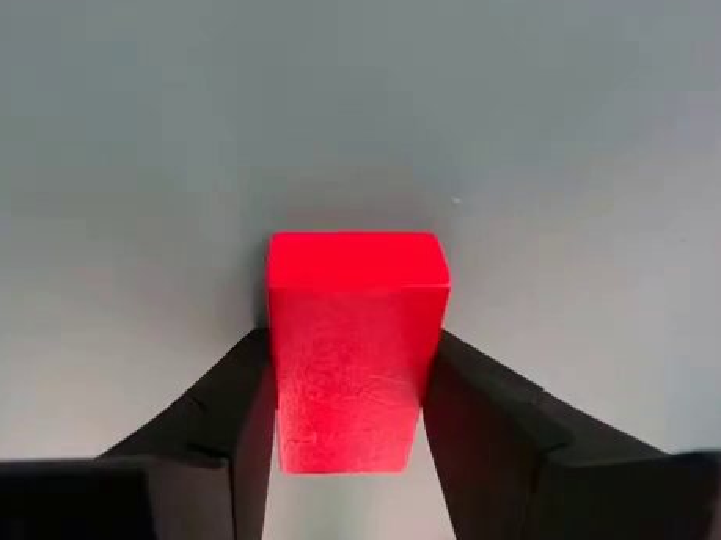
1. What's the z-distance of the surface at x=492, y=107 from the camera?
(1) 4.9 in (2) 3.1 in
2
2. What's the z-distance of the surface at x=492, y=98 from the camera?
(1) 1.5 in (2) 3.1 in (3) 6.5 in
2
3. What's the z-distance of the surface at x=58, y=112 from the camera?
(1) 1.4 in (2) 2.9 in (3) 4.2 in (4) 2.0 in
2
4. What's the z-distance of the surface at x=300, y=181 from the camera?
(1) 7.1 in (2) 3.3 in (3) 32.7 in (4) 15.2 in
2
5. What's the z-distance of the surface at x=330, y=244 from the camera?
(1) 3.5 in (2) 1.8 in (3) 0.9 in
1
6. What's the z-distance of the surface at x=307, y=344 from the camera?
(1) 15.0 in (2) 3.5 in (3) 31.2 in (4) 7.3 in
2
